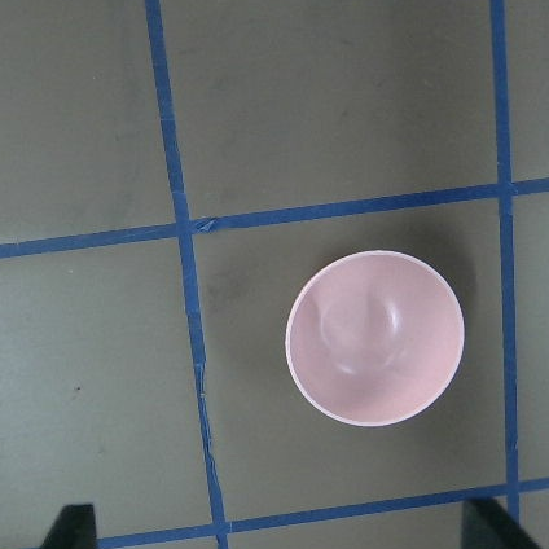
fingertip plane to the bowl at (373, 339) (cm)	29.1
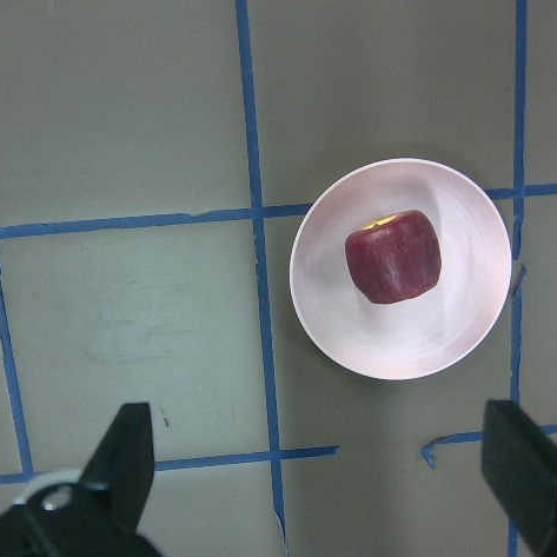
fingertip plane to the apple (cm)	27.3
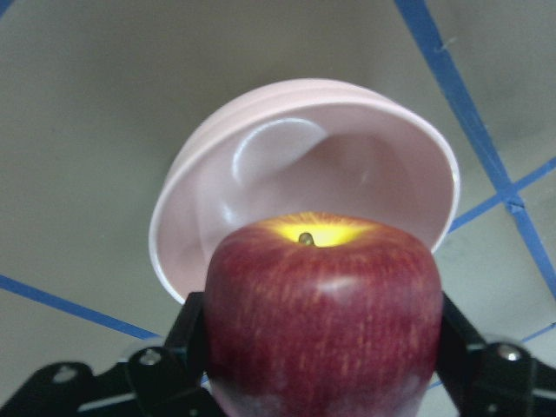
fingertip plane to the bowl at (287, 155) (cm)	5.2
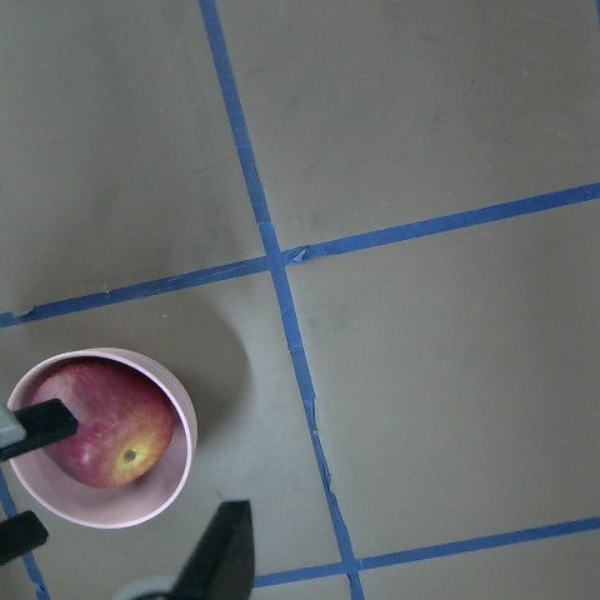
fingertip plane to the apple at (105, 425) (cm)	17.7
